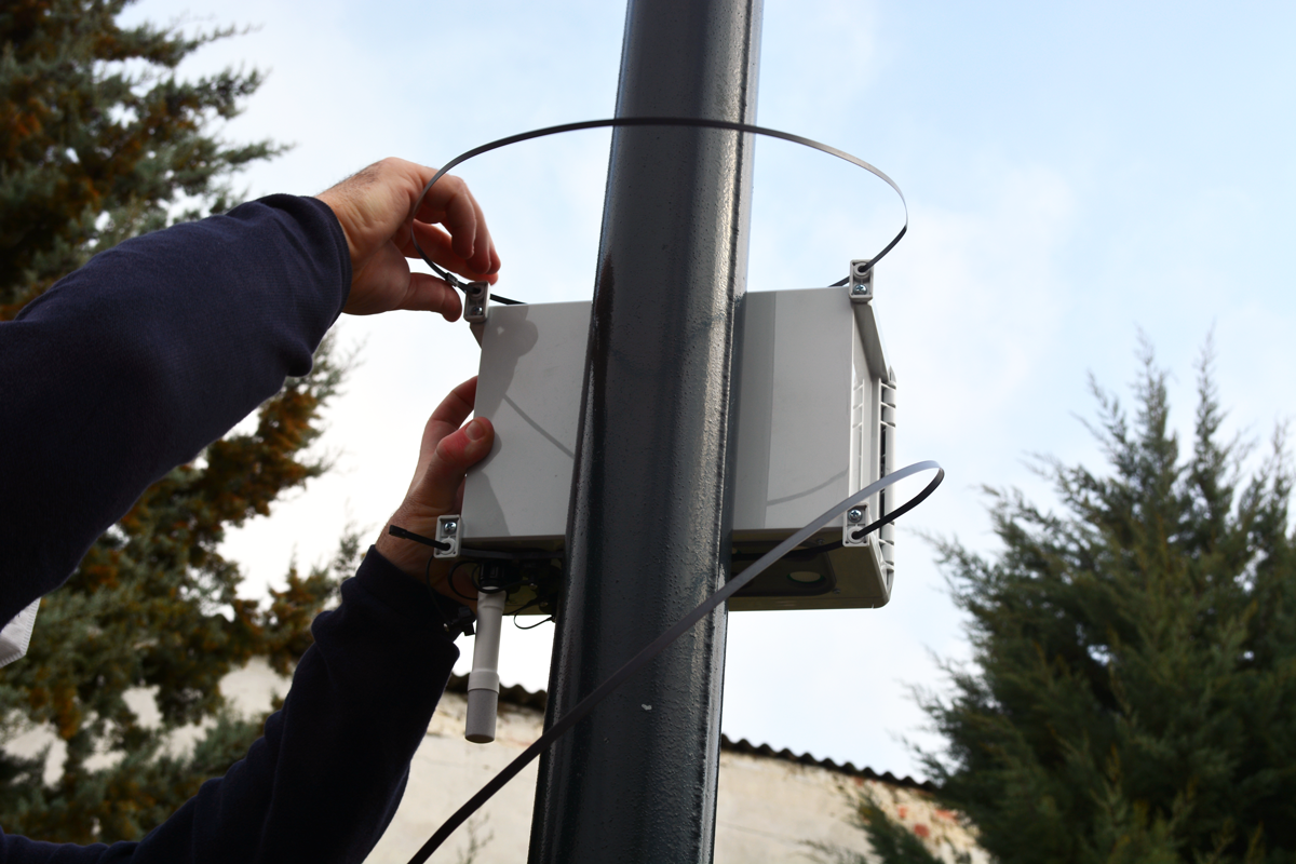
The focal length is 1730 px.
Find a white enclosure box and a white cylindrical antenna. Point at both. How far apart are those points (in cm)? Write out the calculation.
White enclosure box: pixel (775, 440), depth ~ 101.6 cm
White cylindrical antenna: pixel (485, 669), depth ~ 103.0 cm
Gap in the image plane ~ 22.0 cm
Depth gap = 103.0 - 101.6 = 1.4 cm
Distance = sqrt(gap in the image plane**2 + depth gap**2) = sqrt(22.0**2 + 1.4**2) = 22.0 cm
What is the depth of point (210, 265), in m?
0.912
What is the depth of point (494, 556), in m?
1.033
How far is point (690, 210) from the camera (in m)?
0.996
